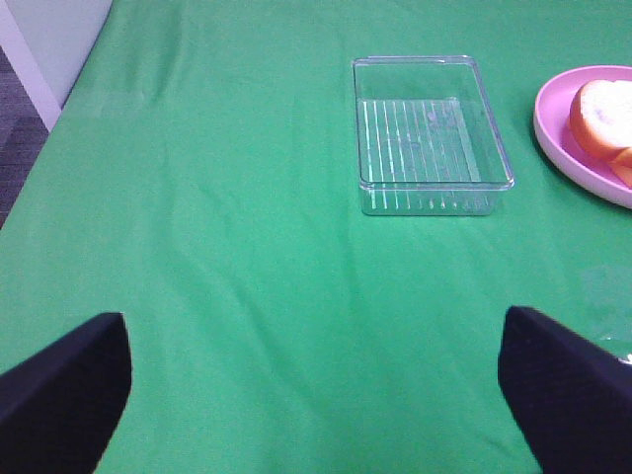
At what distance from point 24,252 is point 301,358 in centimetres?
26.7

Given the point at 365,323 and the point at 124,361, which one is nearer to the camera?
the point at 124,361

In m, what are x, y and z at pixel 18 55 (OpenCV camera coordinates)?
(-0.318, -0.172, 0.528)

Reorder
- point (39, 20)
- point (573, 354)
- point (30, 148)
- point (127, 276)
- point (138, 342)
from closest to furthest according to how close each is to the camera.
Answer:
point (573, 354) → point (138, 342) → point (127, 276) → point (39, 20) → point (30, 148)

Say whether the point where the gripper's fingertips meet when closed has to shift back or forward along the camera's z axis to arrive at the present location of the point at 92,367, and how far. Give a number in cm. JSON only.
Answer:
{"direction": "back", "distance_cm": 1.9}

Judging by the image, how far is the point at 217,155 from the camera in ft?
1.682

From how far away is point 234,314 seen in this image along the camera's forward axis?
15.59 inches

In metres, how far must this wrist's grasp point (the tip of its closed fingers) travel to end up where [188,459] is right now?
0.261

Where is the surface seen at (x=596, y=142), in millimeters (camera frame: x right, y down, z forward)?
(280, -72, 488)

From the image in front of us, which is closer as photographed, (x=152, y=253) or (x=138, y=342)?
(x=138, y=342)

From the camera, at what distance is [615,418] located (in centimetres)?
8.0

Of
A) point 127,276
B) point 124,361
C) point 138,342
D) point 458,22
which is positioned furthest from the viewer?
point 458,22

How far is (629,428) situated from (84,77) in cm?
64.9

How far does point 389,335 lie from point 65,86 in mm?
481

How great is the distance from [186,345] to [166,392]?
3.7 centimetres

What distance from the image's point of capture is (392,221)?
1.496ft

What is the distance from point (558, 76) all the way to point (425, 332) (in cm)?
33.6

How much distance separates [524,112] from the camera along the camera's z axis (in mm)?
554

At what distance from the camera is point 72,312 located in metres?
0.399

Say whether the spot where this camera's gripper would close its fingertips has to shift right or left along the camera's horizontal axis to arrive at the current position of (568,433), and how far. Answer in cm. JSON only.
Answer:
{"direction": "right", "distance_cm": 4.9}

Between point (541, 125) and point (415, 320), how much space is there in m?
0.249

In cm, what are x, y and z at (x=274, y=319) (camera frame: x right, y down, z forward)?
(-3.2, 8.4, 39.3)

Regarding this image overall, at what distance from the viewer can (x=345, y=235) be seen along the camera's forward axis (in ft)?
1.464

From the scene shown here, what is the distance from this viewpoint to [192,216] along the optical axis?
0.460 metres

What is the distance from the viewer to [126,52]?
63.2cm

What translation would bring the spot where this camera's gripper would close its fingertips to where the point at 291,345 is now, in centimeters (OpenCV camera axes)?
(-1.7, 6.9, 25.8)

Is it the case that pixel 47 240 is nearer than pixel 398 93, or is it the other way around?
pixel 47 240
